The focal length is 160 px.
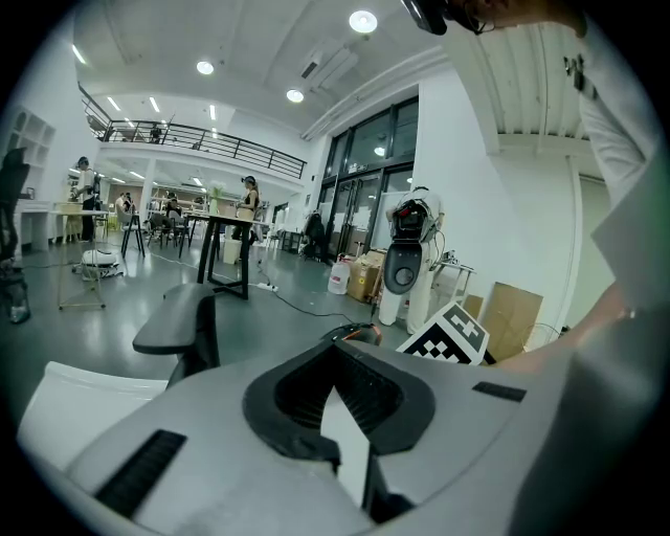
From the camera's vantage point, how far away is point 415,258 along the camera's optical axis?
44.86 inches

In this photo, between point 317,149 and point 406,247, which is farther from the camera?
point 317,149

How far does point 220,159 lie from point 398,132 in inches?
207.34

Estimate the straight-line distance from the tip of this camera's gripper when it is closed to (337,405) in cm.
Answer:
75.4

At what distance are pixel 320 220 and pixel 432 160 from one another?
3.20m

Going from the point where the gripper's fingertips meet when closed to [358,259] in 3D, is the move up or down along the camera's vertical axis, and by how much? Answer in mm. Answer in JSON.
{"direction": "up", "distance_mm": 114}

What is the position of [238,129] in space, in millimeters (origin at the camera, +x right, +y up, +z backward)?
(-3280, 4693, -4010)

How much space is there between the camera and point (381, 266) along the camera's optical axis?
2125mm

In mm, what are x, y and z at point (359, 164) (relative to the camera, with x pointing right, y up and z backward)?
(772, 2757, -3960)

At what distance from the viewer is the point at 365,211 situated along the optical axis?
11.643 ft

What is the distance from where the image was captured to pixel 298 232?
5.55m

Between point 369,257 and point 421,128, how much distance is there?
2561 mm

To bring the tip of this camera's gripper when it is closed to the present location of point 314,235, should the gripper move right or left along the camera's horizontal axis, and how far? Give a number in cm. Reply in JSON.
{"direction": "left", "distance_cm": 49.6}

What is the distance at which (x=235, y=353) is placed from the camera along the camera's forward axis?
2.442 feet

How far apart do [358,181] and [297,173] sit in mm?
3167

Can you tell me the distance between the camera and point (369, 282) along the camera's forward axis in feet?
6.79

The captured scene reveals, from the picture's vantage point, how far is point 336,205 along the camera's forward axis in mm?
4499

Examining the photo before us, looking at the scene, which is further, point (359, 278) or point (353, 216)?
point (353, 216)

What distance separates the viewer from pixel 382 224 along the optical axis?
3.20m

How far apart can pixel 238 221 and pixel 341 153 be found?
484.8 centimetres

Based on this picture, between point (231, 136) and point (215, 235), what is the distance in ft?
17.09

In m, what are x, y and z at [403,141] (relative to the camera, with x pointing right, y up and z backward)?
(1.620, 2.753, -2.864)

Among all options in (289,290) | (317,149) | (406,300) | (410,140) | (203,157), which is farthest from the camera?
(317,149)

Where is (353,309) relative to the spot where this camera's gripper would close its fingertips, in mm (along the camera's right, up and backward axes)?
(239, -484, -1664)

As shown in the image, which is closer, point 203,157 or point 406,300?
point 406,300

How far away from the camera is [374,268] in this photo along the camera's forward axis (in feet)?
6.80

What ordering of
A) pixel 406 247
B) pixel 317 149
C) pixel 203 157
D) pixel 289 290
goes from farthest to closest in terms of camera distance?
1. pixel 317 149
2. pixel 203 157
3. pixel 289 290
4. pixel 406 247
